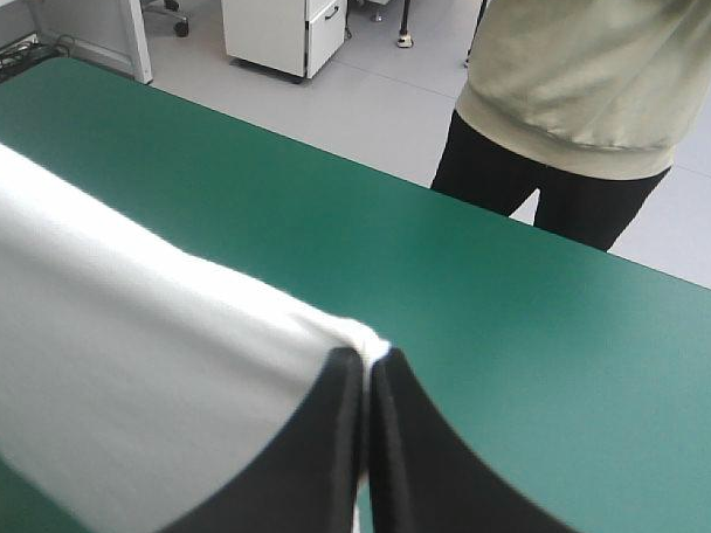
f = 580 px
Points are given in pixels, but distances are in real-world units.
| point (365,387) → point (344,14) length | 264 cm |
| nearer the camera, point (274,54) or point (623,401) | point (623,401) |
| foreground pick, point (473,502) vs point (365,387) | point (473,502) |
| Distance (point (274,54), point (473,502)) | 243 cm |
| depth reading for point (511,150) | 93 cm |
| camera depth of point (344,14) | 249 cm |
